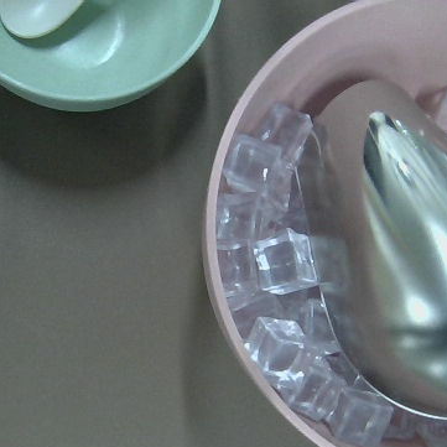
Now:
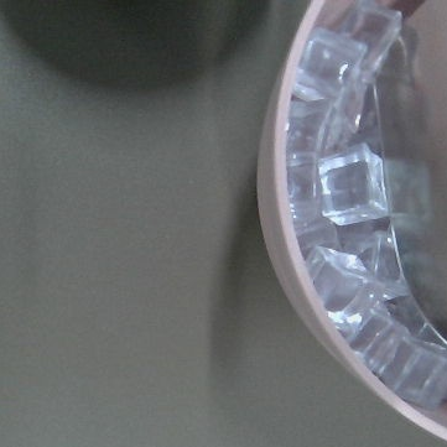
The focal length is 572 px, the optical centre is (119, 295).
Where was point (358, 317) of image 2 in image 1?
[301, 374]
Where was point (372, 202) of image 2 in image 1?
[299, 277]
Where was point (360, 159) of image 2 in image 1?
[287, 239]
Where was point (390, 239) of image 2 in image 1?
[322, 305]
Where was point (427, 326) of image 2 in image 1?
[360, 378]
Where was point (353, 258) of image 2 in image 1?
[292, 323]
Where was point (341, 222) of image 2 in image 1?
[281, 292]
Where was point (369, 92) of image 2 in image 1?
[294, 177]
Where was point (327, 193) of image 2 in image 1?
[265, 269]
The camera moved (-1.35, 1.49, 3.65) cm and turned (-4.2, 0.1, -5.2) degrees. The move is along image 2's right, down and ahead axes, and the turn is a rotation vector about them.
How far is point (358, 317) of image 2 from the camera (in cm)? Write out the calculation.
Same point in image 1: (301, 374)
Lens distortion: small
Without the rotation = (301, 374) rotated by (4.2, -0.1, 5.2) degrees = (292, 348)
Parallax in x = 292 - 358 = -66 px
Pixels from centre = 292 - 119 = 173 px
Depth = (focal length × move right - pixels from centre × move ahead) / parallax = (572 × (-1.35) - 173 × 3.65) / (-66) = (-772.2 - 631.45) / (-66) = -1403.65 / (-66) = 21.3 cm
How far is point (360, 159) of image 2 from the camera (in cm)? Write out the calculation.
Same point in image 1: (287, 239)
Lens distortion: small
Without the rotation = (287, 239) rotated by (4.2, -0.1, 5.2) degrees = (294, 212)
Parallax in x = 294 - 360 = -66 px
Pixels from centre = 294 - 119 = 175 px
Depth = (focal length × move right - pixels from centre × move ahead) / parallax = (572 × (-1.35) - 175 × 3.65) / (-66) = (-772.2 - 638.75) / (-66) = -1410.95 / (-66) = 21.4 cm
